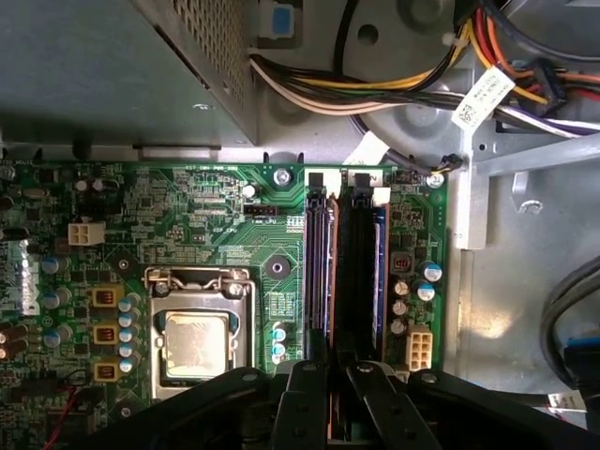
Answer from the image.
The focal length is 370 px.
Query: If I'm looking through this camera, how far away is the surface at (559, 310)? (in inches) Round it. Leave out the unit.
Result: 7
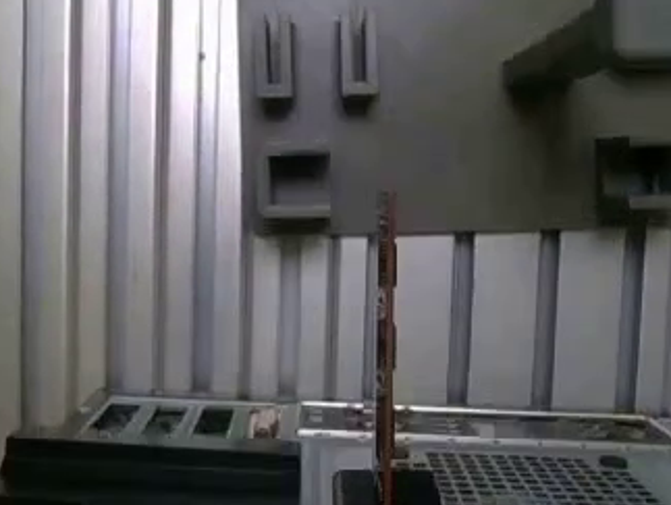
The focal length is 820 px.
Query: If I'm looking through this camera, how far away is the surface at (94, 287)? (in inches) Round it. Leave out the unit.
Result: 15
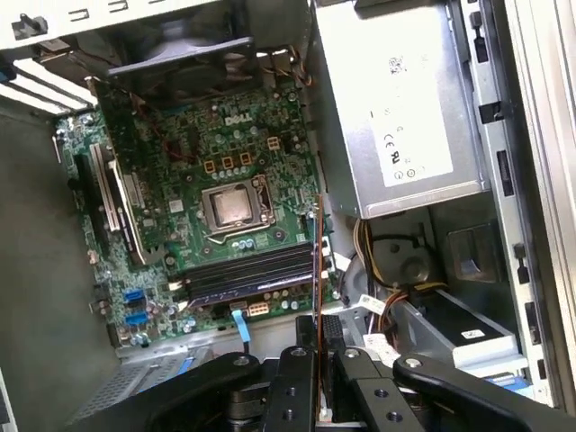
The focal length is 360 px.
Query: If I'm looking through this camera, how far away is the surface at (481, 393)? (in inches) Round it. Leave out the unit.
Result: 4
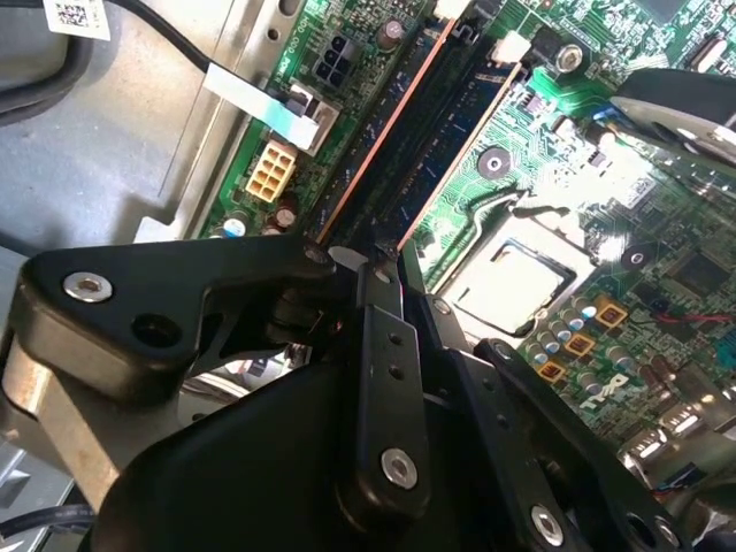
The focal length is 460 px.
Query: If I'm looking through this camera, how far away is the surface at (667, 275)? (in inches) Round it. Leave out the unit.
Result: 7
